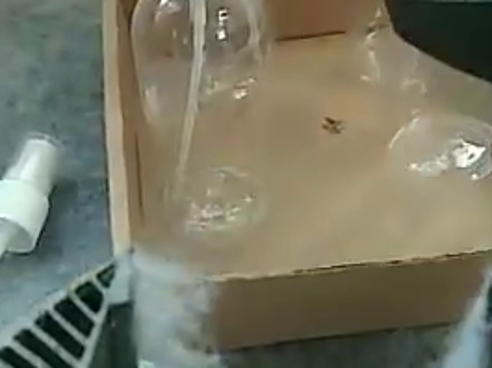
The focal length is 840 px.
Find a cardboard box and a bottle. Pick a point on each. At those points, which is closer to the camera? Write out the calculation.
Cardboard box: at (387, 242), depth ≈ 28.5 cm
Bottle: at (201, 26), depth ≈ 23.1 cm
Comparison: 23.1 < 28.5
Answer: bottle
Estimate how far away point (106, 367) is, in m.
0.118
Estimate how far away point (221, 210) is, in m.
0.300
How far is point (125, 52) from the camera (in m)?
0.317
